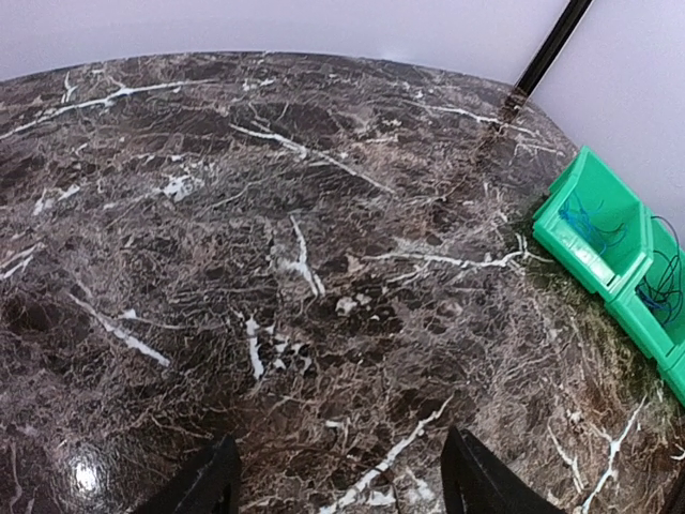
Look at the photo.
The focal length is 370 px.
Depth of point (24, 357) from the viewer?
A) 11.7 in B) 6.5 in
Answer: B) 6.5 in
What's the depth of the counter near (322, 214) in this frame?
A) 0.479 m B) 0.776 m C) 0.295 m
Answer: C) 0.295 m
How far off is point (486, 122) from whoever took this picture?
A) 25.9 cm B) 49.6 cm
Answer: B) 49.6 cm
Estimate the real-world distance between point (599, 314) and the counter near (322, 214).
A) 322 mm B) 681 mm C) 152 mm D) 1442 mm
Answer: A) 322 mm
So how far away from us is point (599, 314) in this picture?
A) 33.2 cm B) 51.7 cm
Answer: A) 33.2 cm
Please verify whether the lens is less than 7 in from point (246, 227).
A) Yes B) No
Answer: B) No
